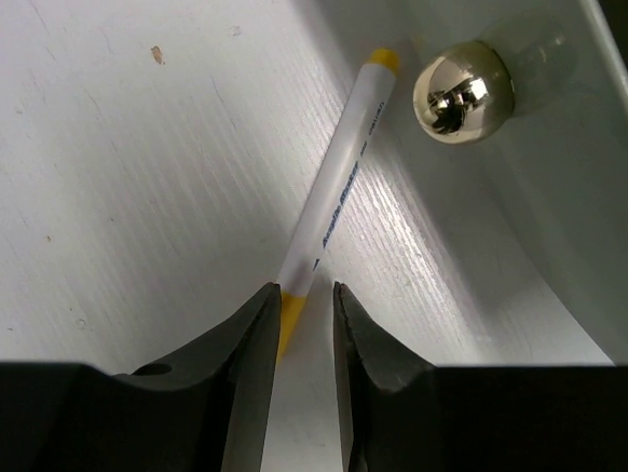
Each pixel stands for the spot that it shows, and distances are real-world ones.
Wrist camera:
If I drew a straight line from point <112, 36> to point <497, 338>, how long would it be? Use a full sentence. In the real scene, point <112, 36> and point <497, 338> are separated by 18.4 centimetres, point to point.
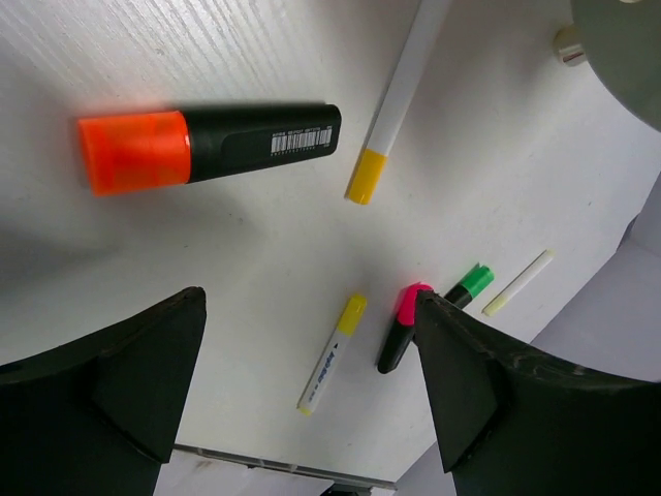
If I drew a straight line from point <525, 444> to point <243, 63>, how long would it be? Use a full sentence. In the real scene, point <525, 444> and point <243, 63> are separated by 14.9 centimetres, point to point.
